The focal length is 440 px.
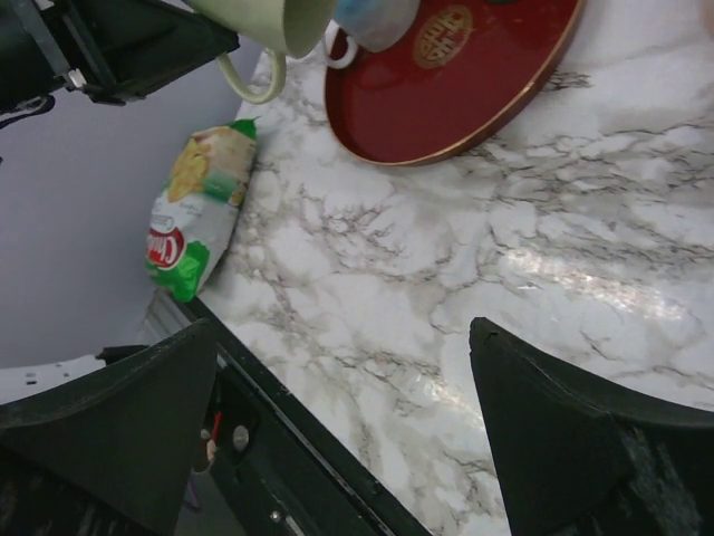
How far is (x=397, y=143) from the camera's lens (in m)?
0.460

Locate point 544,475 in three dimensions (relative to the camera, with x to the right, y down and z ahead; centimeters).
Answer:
(3.8, 4.2, 8.9)

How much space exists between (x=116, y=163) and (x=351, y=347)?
49.1 centimetres

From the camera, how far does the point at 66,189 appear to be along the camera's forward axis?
637 mm

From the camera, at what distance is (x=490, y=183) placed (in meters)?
0.382

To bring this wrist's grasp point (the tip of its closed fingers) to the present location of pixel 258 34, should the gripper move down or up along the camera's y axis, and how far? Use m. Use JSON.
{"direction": "up", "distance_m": 0.160}

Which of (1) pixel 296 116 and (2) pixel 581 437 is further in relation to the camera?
(1) pixel 296 116

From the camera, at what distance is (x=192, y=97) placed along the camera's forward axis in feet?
2.307

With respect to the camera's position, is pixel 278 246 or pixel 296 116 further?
pixel 296 116

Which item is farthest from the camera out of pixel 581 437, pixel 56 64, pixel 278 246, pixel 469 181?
pixel 278 246

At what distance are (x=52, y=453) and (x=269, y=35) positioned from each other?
249 mm

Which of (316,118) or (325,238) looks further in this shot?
(316,118)

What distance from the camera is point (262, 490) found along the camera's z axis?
0.485 m

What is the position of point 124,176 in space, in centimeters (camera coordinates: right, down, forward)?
(-36.9, -14.6, 68.0)

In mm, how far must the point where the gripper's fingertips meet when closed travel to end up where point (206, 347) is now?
44

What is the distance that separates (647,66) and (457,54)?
0.577 ft

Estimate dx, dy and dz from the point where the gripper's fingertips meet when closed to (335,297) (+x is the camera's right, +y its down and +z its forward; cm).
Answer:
(-2.1, 1.0, 33.0)

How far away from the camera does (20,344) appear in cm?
67.0

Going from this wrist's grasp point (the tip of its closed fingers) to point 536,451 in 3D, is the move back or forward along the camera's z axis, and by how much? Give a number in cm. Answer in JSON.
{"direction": "back", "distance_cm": 5.6}

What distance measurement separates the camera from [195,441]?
0.126 meters

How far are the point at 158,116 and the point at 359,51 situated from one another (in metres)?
0.347

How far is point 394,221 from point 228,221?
0.286m

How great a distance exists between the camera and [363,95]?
516 millimetres

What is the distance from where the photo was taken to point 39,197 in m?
0.619

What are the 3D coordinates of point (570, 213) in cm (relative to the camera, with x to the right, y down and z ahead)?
(16.0, -4.3, 33.1)

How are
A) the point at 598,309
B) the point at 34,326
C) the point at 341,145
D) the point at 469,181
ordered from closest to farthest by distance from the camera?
1. the point at 598,309
2. the point at 469,181
3. the point at 341,145
4. the point at 34,326

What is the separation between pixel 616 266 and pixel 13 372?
557mm
